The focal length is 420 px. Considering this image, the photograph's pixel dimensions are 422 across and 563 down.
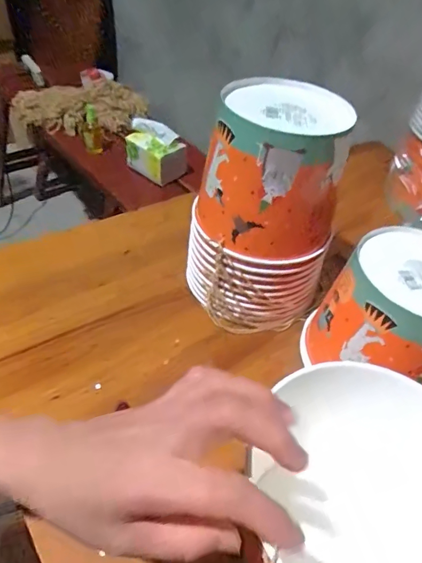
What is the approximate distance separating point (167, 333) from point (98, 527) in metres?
0.285

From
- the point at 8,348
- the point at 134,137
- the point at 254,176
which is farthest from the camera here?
the point at 134,137

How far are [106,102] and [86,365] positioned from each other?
99.6 cm

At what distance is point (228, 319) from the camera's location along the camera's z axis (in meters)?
0.507

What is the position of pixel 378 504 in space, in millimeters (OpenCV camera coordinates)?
(137, 182, 344)

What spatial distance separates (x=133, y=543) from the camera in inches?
8.38

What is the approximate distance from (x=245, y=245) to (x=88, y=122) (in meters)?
0.910

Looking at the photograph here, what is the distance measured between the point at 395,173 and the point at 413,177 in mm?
37

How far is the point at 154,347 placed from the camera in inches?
18.76

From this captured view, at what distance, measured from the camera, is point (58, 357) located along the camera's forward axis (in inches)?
17.66

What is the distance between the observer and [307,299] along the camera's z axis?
509mm

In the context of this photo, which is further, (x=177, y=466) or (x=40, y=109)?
(x=40, y=109)

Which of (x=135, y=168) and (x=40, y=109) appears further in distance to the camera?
(x=40, y=109)

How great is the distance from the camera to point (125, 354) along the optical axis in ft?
1.515

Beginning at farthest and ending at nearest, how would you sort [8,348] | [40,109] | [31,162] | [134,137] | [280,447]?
[31,162], [40,109], [134,137], [8,348], [280,447]

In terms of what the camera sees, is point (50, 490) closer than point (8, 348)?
Yes

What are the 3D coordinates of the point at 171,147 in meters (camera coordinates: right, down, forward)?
(-0.093, -0.319, 1.007)

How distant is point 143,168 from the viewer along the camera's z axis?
1043mm

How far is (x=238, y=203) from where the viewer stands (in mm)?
409

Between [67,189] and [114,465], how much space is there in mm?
1583

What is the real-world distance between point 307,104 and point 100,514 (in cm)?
38.1

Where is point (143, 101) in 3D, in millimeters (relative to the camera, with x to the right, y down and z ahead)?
(-199, -535, 1262)

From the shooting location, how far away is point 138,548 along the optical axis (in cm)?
21.3
